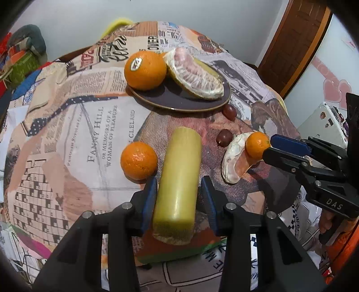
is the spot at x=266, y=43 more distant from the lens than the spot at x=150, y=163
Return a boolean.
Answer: true
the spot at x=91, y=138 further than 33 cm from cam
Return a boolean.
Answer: false
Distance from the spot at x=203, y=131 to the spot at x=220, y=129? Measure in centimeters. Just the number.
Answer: 2.8
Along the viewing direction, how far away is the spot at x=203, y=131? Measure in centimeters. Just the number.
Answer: 18.1
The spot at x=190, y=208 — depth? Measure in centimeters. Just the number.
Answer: 9.8
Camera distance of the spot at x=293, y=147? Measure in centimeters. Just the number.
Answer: 12.7
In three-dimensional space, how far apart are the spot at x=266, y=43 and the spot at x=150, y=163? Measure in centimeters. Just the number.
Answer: 253.3
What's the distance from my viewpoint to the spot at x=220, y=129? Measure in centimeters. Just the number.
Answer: 18.9
